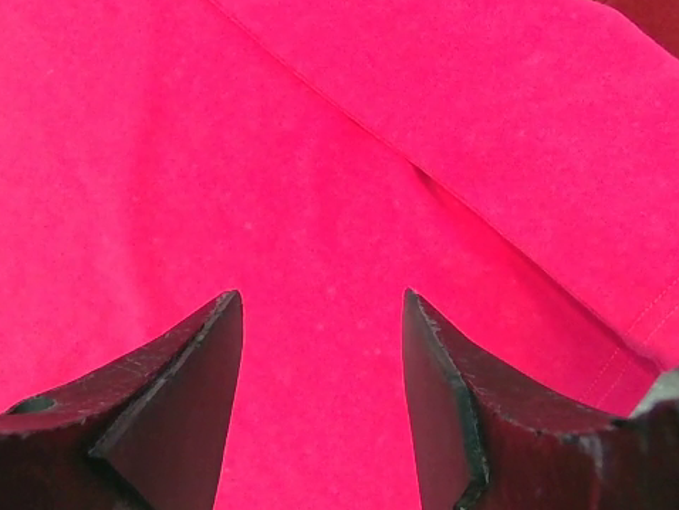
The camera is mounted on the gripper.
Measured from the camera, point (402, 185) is 25.2 cm away.
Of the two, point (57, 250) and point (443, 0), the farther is point (57, 250).
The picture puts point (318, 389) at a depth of 26.4 cm.
